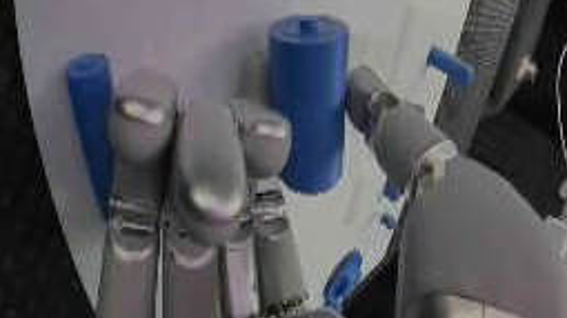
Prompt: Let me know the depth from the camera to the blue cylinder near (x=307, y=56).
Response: 11.6 cm

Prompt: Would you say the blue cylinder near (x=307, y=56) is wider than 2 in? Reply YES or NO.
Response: NO

